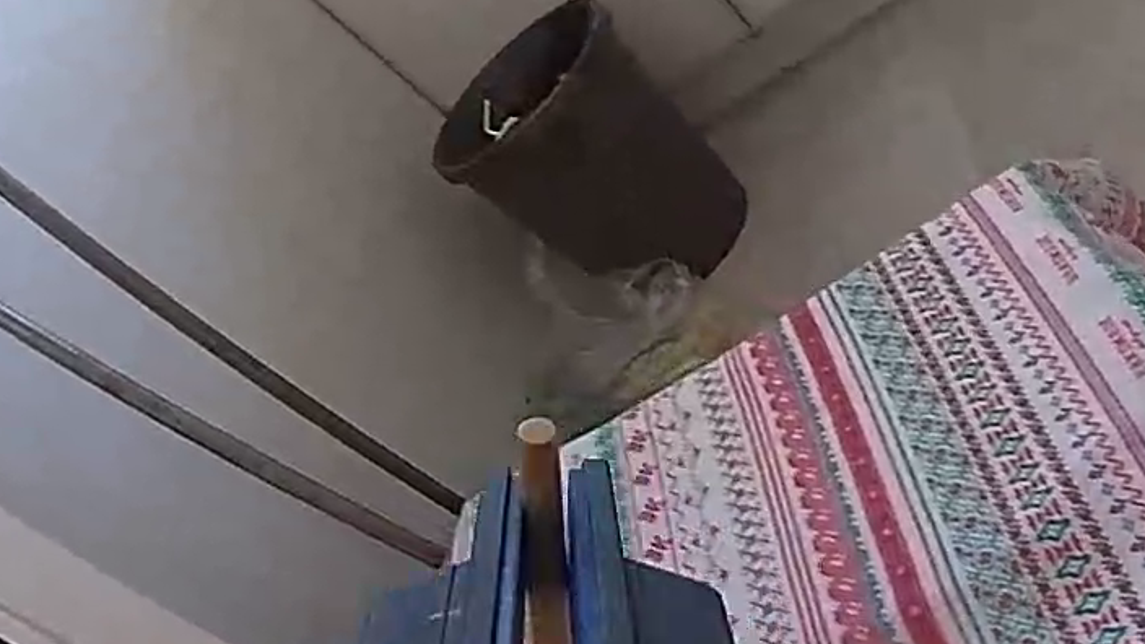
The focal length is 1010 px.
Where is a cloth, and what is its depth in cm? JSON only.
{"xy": [1002, 496], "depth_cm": 39.3}
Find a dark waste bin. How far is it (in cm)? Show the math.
Pixel: (560, 129)
Edges: (521, 224), (674, 106)
Size in pixels = √((674 − 521)² + (224 − 106)²) = 193 px
True size ≈ 21.1 cm
Distance from the camera = focal length × true size / size in pixels = 1010 × 21.1 / 193 = 110.4 cm
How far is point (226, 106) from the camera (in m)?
1.05
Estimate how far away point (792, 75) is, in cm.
125.9
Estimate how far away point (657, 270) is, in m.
1.08
